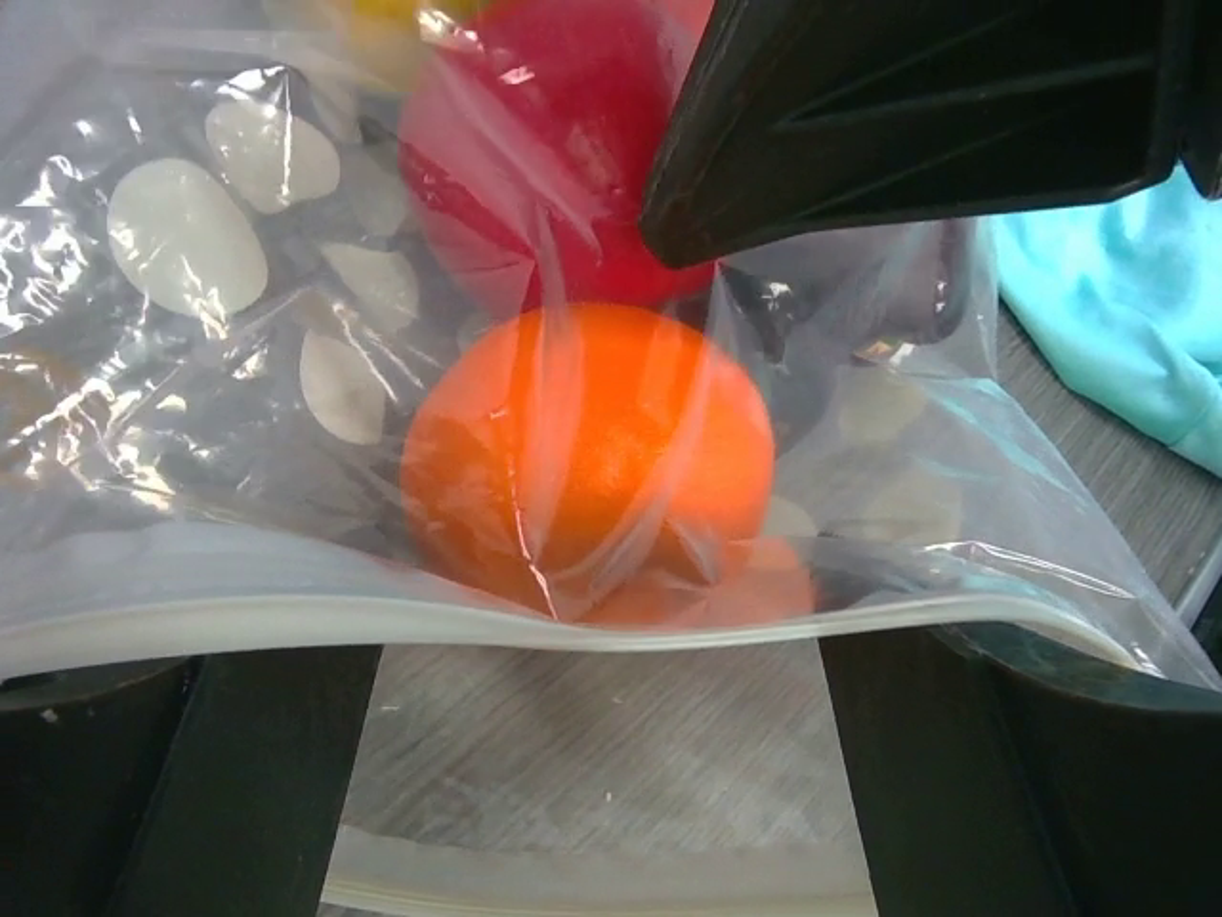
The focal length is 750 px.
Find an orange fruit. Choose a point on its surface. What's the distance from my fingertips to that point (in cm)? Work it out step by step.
Where the fingertips would meet: pixel (600, 547), depth ≈ 14.9 cm
Orange fruit: pixel (592, 449), depth ≈ 13.5 cm
Forward = object depth - fingertip depth = 13.5 - 14.9 = -1.4 cm
Right of the fingertips ≈ -0.1 cm
Down from the fingertips ≈ -1.9 cm
Total distance = √(forward² + right² + down²) = √((-1.4)² + (-0.1)² + (-1.9)²) = 2.4 cm
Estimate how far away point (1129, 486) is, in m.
0.311
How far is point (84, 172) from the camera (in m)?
0.171
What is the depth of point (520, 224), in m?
0.154
